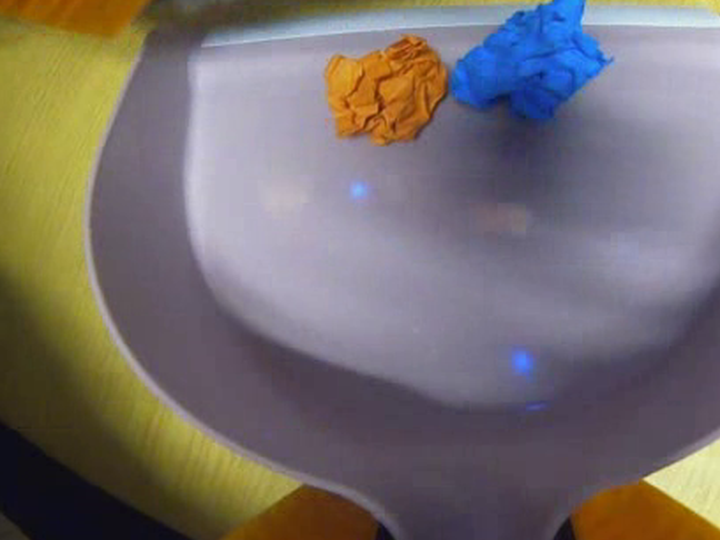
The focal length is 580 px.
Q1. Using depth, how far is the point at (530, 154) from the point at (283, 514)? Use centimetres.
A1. Roughly 13.3 cm.

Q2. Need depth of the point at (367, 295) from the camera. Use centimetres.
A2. Roughly 17.3 cm.

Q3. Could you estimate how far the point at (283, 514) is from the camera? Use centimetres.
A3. Roughly 11.4 cm.

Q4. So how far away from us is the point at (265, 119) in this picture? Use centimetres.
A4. Roughly 18.5 cm.

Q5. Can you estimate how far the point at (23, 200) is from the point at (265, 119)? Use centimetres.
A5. Roughly 13.5 cm.

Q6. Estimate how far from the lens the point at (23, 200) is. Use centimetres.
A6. Roughly 22.8 cm.

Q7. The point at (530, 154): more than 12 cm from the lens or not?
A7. Yep.

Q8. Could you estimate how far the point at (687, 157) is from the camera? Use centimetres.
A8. Roughly 14.8 cm.

